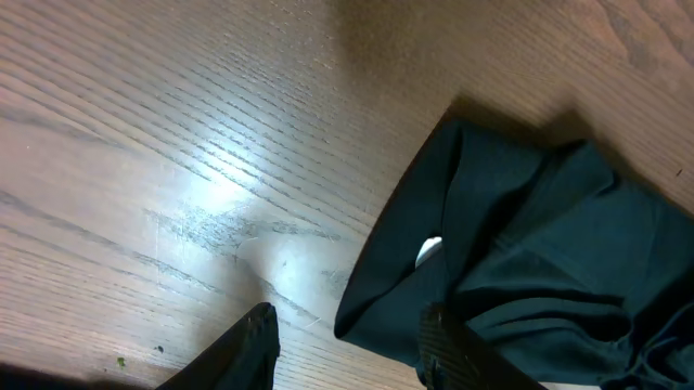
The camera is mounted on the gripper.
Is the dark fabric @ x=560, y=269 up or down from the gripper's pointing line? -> down
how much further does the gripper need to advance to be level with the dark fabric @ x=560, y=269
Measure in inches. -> 5
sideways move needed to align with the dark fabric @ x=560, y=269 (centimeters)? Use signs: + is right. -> 14
